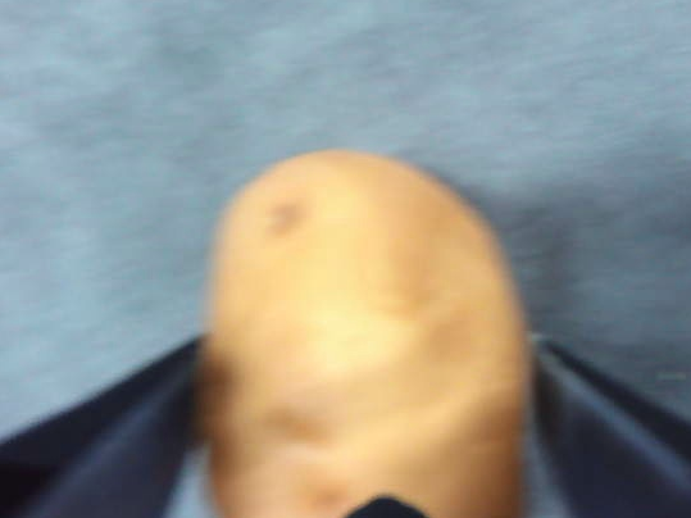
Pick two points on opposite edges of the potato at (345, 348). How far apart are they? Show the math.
Physical size ~ 6.0 cm
Endpoints: (203, 348), (526, 348)
Size in pixels = 526 - 203 = 323 px
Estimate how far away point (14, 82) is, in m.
0.162
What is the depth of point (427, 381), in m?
0.091
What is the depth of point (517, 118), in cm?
14.1
